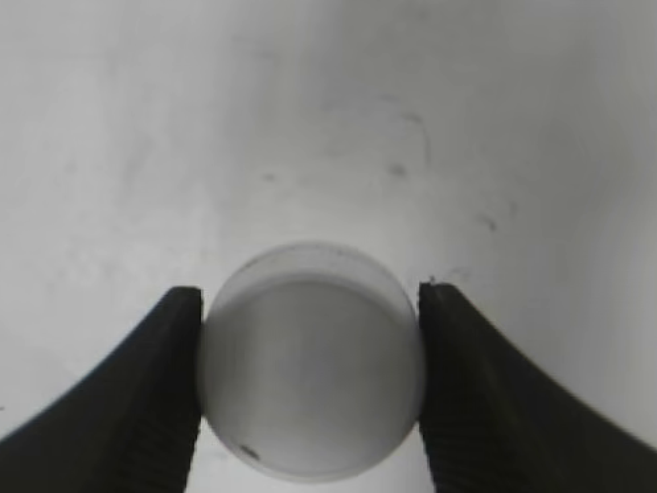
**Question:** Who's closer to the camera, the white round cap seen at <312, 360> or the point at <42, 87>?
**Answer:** white round cap seen at <312, 360>

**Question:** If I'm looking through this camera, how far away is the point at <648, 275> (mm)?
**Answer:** 175

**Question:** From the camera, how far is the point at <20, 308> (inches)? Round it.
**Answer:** 7

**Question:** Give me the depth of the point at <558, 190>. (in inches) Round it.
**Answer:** 7

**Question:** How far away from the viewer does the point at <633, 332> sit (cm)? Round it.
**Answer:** 18

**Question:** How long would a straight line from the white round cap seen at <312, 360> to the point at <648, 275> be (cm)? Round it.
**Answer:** 11

